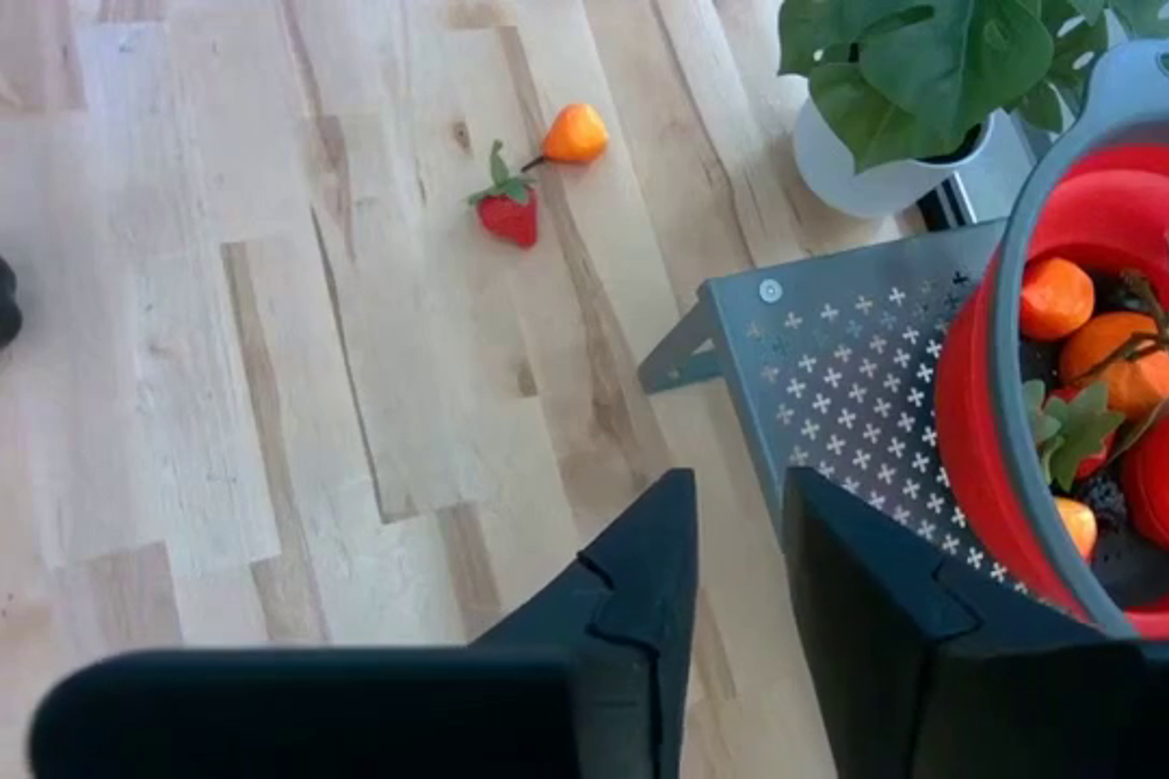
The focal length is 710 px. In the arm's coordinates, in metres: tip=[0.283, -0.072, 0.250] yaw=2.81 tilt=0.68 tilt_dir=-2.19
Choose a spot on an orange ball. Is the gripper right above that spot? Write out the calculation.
Orange ball: at (576, 135)
Where the gripper would land: (591, 567)
Offset right in the image: about -0.020 m
Offset up in the image: about 0.228 m
Image right, in the arm's axes = (cos(yaw), sin(yaw)) = (cos(2.81), sin(2.81)) = (-0.946, 0.326)
Image up, in the arm's axes = (-sin(yaw), cos(yaw)) = (-0.326, -0.946)
Move = offset right * image right + offset up * image up = -0.020 * (-0.946, 0.326) + 0.228 * (-0.326, -0.946) = (-0.055, -0.222) m
New position = tip + move = (0.283, -0.072) + (-0.055, -0.222) = (0.228, -0.294) m
Length of the move = sqrt((-0.055)^2 + (-0.222)^2) = 0.229 m
Lined up (within 0.02 m)? 0.229 >= 0.02, so no
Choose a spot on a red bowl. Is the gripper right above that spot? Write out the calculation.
Red bowl: at (1016, 464)
Where the gripper would land: (591, 567)
Offset right in the image: about 0.090 m
Offset up in the image: about 0.019 m
Image right, in the arm's axes = (cos(yaw), sin(yaw)) = (cos(2.81), sin(2.81)) = (-0.946, 0.326)
Image up, in the arm's axes = (-sin(yaw), cos(yaw)) = (-0.326, -0.946)
Move = offset right * image right + offset up * image up = 0.090 * (-0.946, 0.326) + 0.019 * (-0.326, -0.946) = (-0.091, 0.011) m
New position = tip + move = (0.283, -0.072) + (-0.091, 0.011) = (0.192, -0.061) m
Length of the move = sqrt((-0.091)^2 + 0.011^2) = 0.092 m
Lined up (within 0.02 m)? 0.092 >= 0.02, so no
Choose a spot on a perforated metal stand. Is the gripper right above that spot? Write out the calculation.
Perforated metal stand: at (843, 377)
Where the gripper would land: (591, 567)
Offset right in the image: about 0.078 m
Offset up in the image: about 0.065 m
Image right, in the arm's axes = (cos(yaw), sin(yaw)) = (cos(2.81), sin(2.81)) = (-0.946, 0.326)
Image up, in the arm's axes = (-sin(yaw), cos(yaw)) = (-0.326, -0.946)
Move = offset right * image right + offset up * image up = 0.078 * (-0.946, 0.326) + 0.065 * (-0.326, -0.946) = (-0.095, -0.036) m
New position = tip + move = (0.283, -0.072) + (-0.095, -0.036) = (0.188, -0.108) m
Length of the move = sqrt((-0.095)^2 + (-0.036)^2) = 0.102 m
Lined up (within 0.02 m)? 0.102 >= 0.02, so no
